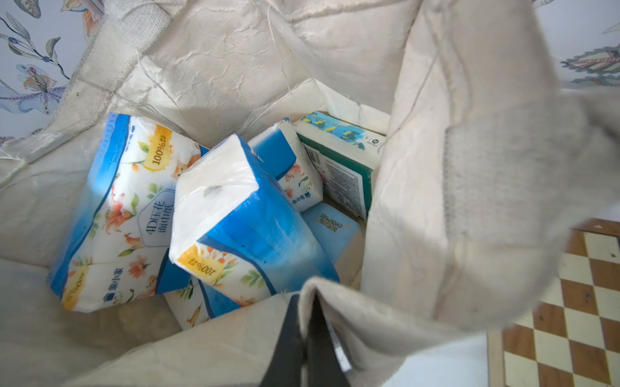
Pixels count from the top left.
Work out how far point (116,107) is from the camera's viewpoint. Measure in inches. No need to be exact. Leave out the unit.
7

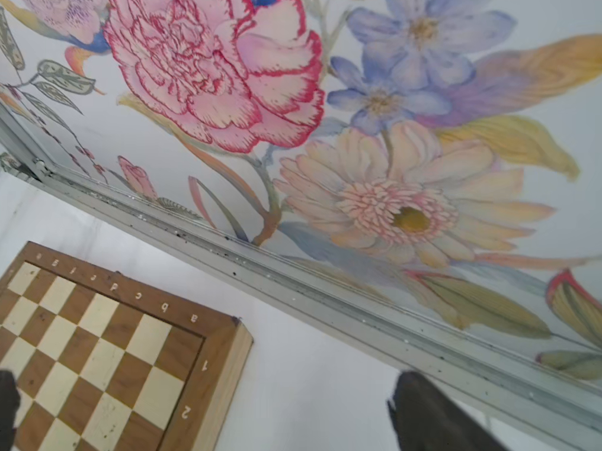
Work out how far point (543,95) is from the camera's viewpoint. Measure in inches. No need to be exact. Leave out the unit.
6

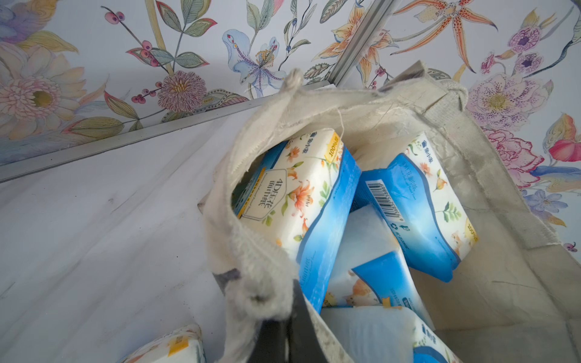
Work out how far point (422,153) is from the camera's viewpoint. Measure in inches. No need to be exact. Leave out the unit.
7

